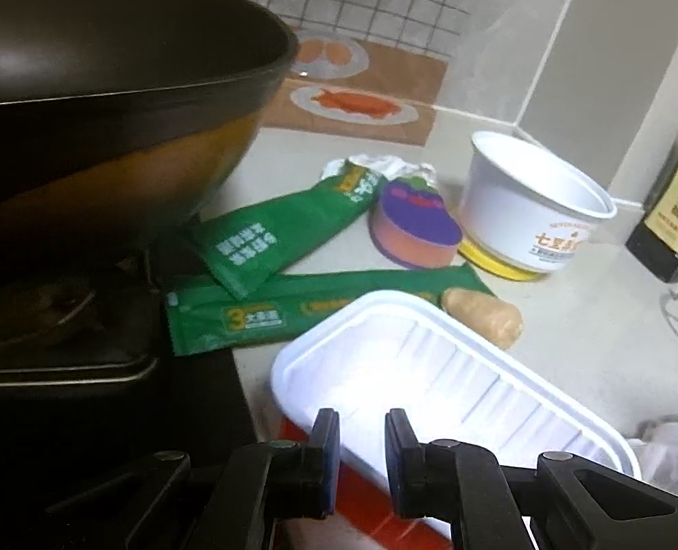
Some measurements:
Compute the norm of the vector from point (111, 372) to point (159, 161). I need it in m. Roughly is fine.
0.13 m
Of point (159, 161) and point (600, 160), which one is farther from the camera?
point (600, 160)
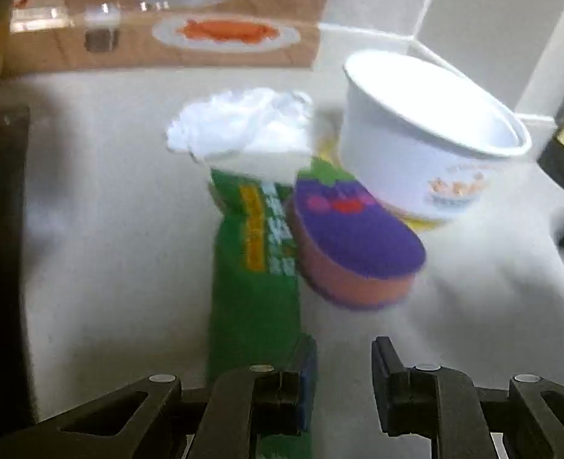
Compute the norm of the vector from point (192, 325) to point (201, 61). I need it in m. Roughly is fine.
0.32 m
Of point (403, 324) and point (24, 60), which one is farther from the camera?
point (24, 60)
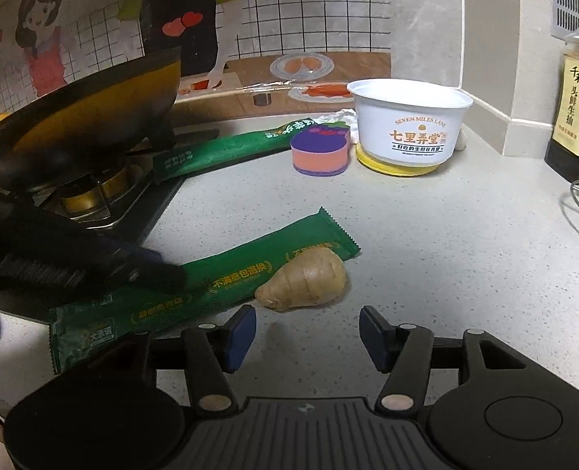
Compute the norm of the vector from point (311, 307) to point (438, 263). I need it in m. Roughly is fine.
0.11 m
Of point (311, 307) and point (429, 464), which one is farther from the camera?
point (311, 307)
